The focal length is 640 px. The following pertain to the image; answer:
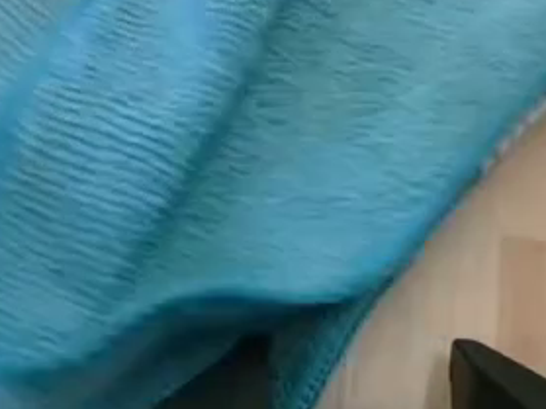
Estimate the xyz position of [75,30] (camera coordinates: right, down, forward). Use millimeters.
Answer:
(-37, -32, 123)

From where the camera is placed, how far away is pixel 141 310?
3.97 inches

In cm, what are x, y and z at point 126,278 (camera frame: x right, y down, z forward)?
(-2.4, 1.2, 10.4)

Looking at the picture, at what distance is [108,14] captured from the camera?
124 mm

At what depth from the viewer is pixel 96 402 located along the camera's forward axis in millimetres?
102

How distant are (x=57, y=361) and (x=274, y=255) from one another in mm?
38

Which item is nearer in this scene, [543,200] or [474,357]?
[474,357]

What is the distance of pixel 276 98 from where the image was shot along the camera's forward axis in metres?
0.122

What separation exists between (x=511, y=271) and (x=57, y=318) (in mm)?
78

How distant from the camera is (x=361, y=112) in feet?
0.396

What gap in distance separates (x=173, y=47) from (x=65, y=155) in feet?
0.092

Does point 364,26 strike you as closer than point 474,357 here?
No

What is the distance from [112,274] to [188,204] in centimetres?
1.8

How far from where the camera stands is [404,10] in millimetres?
129

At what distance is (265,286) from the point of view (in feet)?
0.344

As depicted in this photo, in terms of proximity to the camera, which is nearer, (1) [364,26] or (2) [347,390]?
(2) [347,390]

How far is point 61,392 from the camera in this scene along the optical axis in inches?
3.90

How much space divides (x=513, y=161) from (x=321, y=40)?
4.4 cm

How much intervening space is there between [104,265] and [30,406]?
0.025 m

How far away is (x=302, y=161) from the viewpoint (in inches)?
4.59

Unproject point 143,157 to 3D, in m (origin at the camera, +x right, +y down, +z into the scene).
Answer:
(-0.022, -0.008, 0.110)
